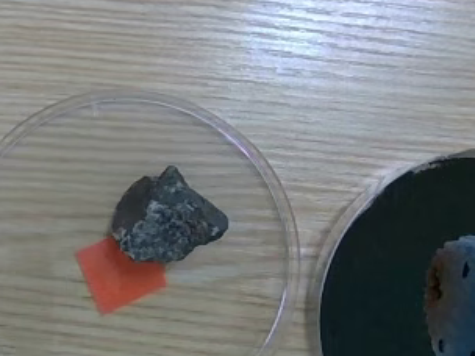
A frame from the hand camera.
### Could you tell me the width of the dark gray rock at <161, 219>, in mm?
25 mm

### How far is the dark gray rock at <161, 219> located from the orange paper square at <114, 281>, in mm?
25 mm

